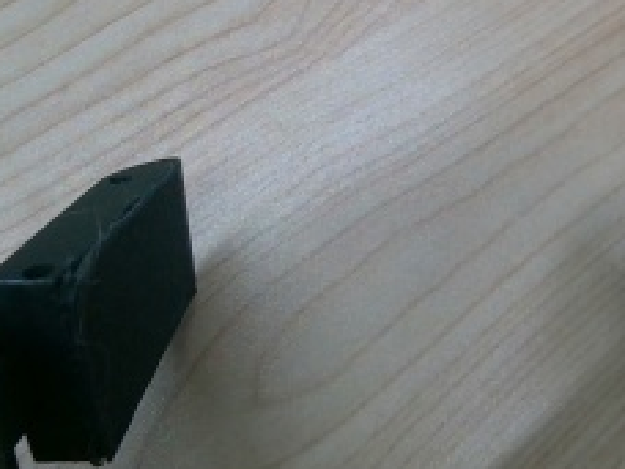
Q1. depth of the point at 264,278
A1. 4 inches

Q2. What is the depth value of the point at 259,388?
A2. 4 inches

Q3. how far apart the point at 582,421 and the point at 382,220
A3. 2 inches

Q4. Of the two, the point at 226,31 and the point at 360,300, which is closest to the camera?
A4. the point at 360,300

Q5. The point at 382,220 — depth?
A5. 4 inches

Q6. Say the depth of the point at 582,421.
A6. 4 inches

